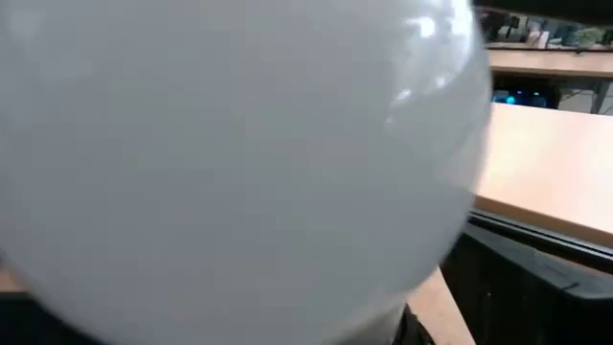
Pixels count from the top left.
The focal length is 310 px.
Pick the farther one: point [582, 259] or point [528, 172].
point [528, 172]
Quick one: point [588, 192] or point [494, 278], which is farther out from the camera?
point [588, 192]
depth from camera for point [556, 54]
Use metres.
2.490 m
Estimate the camera's range to point [475, 314]. Use metres.
0.083 m
Depth estimate for point [568, 151], please. Use metres.
0.735 m
Compute the norm of the vector from point [556, 54] to point [475, 314]. Use metres.
3.244 m
